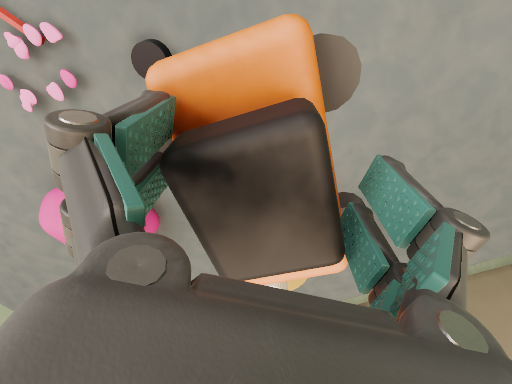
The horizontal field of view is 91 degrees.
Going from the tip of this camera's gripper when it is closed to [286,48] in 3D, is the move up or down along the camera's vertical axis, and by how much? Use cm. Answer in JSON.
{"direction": "up", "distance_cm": 5.1}

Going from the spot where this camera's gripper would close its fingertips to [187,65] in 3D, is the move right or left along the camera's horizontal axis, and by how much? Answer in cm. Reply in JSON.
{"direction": "left", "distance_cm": 3.5}

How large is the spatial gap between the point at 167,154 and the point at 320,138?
58mm

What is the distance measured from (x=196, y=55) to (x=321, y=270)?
148 mm

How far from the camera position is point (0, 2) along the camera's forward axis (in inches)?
15.14

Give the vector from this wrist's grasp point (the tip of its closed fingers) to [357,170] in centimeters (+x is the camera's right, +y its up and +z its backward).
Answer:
(20.1, 3.6, -38.7)

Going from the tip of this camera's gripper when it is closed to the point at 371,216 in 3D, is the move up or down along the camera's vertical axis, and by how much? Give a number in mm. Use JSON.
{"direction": "down", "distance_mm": 21}

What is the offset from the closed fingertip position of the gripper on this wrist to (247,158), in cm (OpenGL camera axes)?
(-0.8, 0.4, 3.5)

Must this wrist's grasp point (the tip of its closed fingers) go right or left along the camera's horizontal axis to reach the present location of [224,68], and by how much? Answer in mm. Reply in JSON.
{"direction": "left", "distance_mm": 19}

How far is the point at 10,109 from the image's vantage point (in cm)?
47.5

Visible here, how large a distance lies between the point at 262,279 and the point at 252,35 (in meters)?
0.149

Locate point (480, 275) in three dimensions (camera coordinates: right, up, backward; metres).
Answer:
(1.491, -0.554, -1.681)

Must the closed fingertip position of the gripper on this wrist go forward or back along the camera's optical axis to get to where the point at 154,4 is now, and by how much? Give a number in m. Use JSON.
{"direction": "forward", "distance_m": 0.249}

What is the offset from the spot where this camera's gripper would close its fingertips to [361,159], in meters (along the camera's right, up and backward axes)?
(0.204, 0.057, -0.373)

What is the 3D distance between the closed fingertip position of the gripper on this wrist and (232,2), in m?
0.367

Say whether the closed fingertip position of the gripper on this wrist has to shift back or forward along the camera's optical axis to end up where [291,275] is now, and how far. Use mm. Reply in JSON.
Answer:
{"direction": "forward", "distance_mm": 49}

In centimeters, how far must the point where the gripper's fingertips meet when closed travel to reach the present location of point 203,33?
36.9

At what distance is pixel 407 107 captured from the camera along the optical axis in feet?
1.457

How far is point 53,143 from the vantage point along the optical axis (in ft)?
0.221

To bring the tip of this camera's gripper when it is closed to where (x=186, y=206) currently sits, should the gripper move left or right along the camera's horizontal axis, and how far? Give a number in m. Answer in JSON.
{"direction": "left", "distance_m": 0.035}
